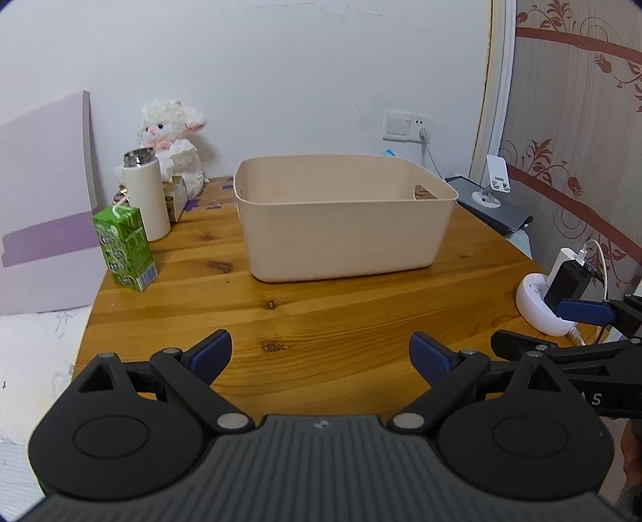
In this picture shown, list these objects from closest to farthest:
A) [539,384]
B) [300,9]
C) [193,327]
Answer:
[539,384] < [193,327] < [300,9]

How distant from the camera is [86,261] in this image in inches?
23.26

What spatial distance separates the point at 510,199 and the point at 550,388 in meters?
1.069

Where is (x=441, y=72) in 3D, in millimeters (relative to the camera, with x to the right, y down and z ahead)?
(375, -588, 743)

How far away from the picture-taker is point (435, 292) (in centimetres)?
39.6

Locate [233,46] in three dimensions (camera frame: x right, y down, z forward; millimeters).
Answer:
(-210, -510, 554)

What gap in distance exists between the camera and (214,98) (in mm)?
617

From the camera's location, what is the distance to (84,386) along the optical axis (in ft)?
0.209

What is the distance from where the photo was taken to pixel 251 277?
0.403 m

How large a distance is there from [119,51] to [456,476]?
841 millimetres

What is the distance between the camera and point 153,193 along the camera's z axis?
426mm

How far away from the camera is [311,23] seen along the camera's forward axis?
57.1cm

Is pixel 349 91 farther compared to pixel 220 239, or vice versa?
pixel 349 91

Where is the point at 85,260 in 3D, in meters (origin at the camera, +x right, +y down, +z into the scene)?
(-0.605, -0.002, 0.589)

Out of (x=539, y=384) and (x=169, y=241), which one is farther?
(x=169, y=241)

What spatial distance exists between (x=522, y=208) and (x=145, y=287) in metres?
1.086

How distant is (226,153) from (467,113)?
0.797 metres

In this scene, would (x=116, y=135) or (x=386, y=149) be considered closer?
(x=116, y=135)

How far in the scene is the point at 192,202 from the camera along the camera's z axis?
59.7cm

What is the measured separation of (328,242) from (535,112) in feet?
2.976

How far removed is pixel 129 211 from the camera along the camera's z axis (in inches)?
12.52

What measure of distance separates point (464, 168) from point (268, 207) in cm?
93.6

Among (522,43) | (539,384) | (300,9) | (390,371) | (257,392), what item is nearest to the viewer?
(539,384)
